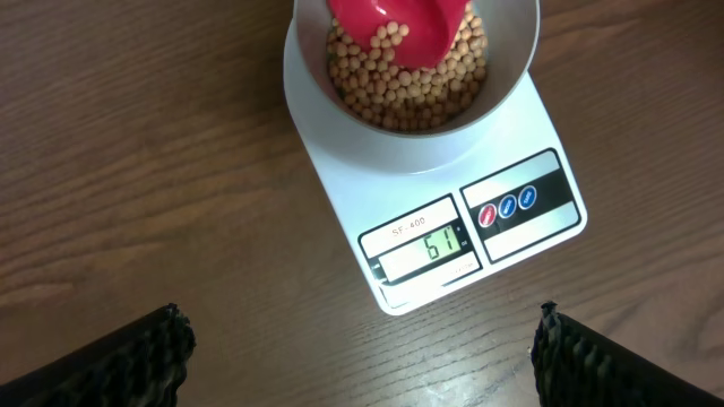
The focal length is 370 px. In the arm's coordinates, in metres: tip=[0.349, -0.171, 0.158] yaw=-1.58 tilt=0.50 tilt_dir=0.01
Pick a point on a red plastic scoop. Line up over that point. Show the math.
Red plastic scoop: at (431, 23)
Spot straight below the gripper: (365, 266)
Offset right in the picture ≈ 0.034 m
Offset up in the picture ≈ 0.135 m
Picture right, in the arm's axes = (cos(yaw), sin(yaw)) = (cos(-1.58), sin(-1.58)) = (-0.009, -1.000)
Picture up, in the arm's axes = (-sin(yaw), cos(yaw)) = (1.000, -0.009)
Move = offset right × picture right + offset up × picture up = 0.034 × (-0.009, -1.000) + 0.135 × (1.000, -0.009) = (0.135, -0.035) m
New position = tip + move = (0.349, -0.171) + (0.135, -0.035) = (0.484, -0.206) m
Distance to move = √(0.135² + (-0.035)²) = 0.139 m
Lined up already (within 0.02 m)? 0.139 ≥ 0.02, so no
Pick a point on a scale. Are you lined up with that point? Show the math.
Scale: at (456, 202)
Spot straight below the gripper: (365, 266)
Offset right in the picture ≈ 0.059 m
Offset up in the picture ≈ 0.043 m
Picture right, in the arm's axes = (cos(yaw), sin(yaw)) = (cos(-1.58), sin(-1.58)) = (-0.009, -1.000)
Picture up, in the arm's axes = (-sin(yaw), cos(yaw)) = (1.000, -0.009)
Move = offset right × picture right + offset up × picture up = 0.059 × (-0.009, -1.000) + 0.043 × (1.000, -0.009) = (0.042, -0.059) m
New position = tip + move = (0.349, -0.171) + (0.042, -0.059) = (0.391, -0.230) m
Distance to move = √(0.042² + (-0.059)²) = 0.072 m
Lined up (within 0.02 m)? 0.072 ≥ 0.02, so no
